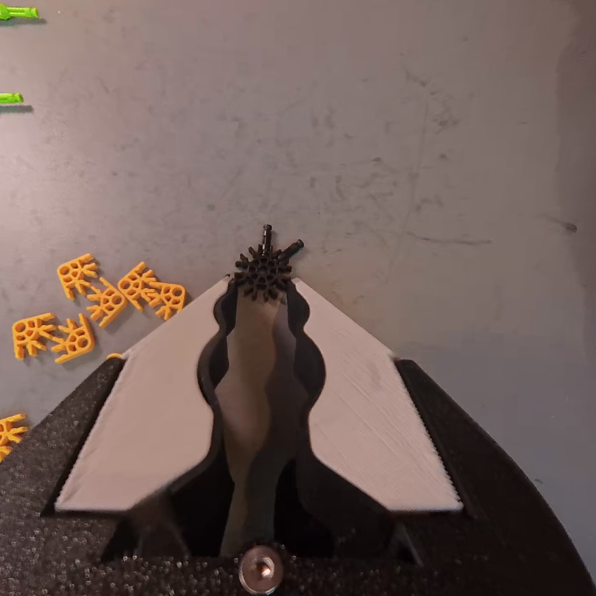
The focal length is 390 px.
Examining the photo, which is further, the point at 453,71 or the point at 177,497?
the point at 453,71

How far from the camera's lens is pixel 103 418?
0.075m

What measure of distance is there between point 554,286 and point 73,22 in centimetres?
25.3

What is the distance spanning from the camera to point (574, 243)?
177mm

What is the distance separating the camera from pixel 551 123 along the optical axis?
19.8 cm

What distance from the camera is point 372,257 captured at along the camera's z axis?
166 mm

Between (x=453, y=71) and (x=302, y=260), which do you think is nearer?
(x=302, y=260)

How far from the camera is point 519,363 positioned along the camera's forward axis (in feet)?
0.513

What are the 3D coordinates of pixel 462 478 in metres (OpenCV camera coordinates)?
(0.029, 0.032, 0.069)

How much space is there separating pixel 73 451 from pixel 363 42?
0.219 meters

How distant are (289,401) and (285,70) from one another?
0.156m

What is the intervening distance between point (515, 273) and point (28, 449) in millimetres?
178

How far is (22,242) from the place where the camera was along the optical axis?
0.151 metres

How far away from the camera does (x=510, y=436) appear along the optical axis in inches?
5.76

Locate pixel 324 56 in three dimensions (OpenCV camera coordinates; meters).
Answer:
(0.011, -0.117, 0.199)

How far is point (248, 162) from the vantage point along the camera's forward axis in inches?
6.88

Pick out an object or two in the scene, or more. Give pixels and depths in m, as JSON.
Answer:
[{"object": "grey tabletop", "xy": [356, 115], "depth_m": 0.189}, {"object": "small black snowflake-shaped connector", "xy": [262, 268], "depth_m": 0.157}]
